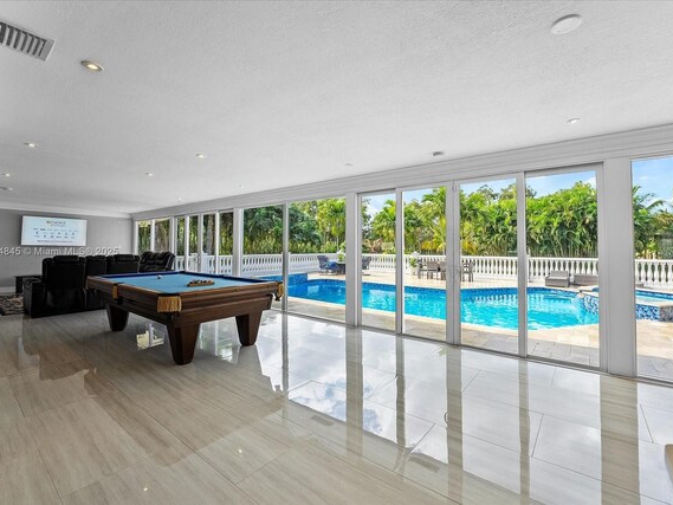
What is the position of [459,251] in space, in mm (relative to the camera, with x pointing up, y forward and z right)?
(16, 4304, 1666)

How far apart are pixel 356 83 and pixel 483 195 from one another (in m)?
2.60

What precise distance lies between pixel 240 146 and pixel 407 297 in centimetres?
314

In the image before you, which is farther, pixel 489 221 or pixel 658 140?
pixel 489 221

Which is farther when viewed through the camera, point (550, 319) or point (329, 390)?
point (550, 319)

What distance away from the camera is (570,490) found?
1.67 m

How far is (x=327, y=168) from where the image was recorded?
16.0ft

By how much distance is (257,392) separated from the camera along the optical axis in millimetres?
2876

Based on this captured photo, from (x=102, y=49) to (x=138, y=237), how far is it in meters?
10.6

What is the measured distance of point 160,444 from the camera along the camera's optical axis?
211 centimetres

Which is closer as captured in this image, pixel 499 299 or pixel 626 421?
pixel 626 421

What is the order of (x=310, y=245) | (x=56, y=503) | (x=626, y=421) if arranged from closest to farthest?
(x=56, y=503) → (x=626, y=421) → (x=310, y=245)

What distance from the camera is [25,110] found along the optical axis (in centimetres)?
293

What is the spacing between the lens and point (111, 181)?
5987 mm

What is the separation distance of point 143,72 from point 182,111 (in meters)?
0.64

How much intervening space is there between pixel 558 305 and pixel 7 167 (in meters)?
8.12

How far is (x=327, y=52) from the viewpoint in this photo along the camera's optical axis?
2.02 m

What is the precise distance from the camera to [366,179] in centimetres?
521

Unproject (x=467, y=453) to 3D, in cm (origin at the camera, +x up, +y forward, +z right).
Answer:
(-125, 198, 82)

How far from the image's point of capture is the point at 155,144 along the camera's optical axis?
3897mm

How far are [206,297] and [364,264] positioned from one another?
2.77 metres

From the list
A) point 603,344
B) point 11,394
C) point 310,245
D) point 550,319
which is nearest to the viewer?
point 11,394

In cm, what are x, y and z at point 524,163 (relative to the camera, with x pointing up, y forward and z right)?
(106, 378, 225)
